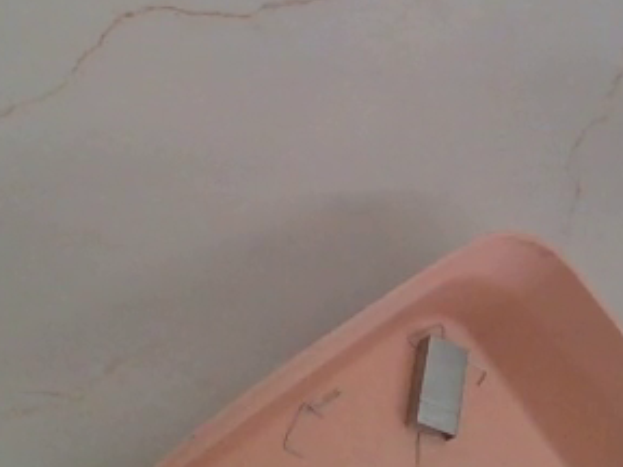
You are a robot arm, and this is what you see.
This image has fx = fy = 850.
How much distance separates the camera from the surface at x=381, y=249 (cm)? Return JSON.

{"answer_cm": 24.8}

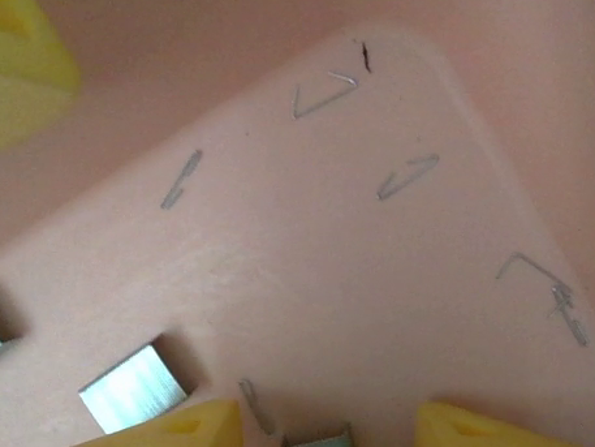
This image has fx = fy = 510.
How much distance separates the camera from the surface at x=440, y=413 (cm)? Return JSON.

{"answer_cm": 8.1}

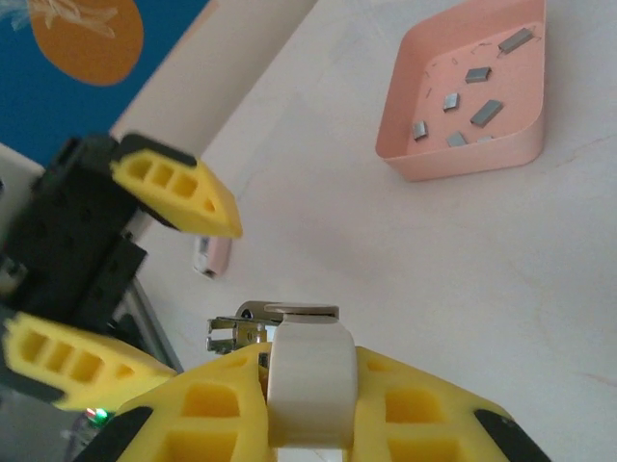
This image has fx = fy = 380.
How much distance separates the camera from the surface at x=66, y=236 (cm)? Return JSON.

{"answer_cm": 18.2}

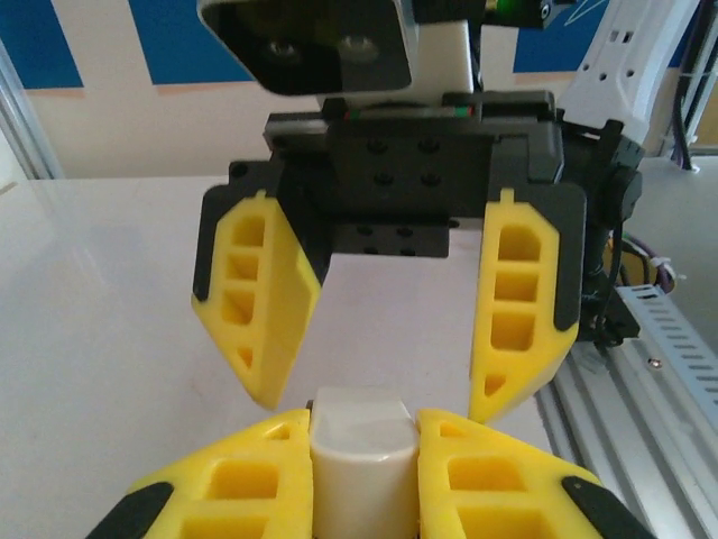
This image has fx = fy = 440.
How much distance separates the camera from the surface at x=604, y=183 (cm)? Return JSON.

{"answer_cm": 34.2}

